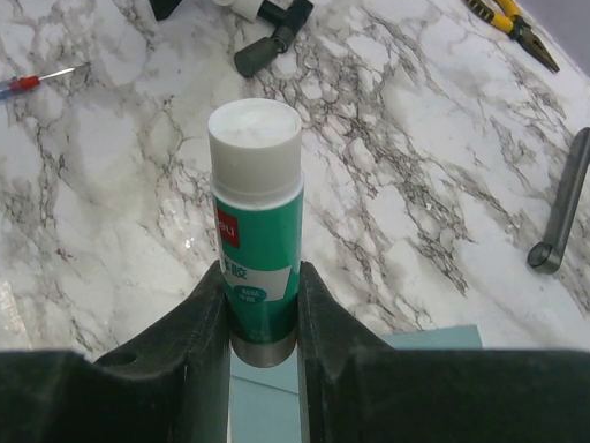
Checking: how far is point (4, 106) from my camera right now?
Answer:
41.0 centimetres
How far is point (63, 27) from where the picture was taken?
Answer:
45.9 centimetres
Depth of point (48, 10) from the viewer?
Answer:
46.5 centimetres
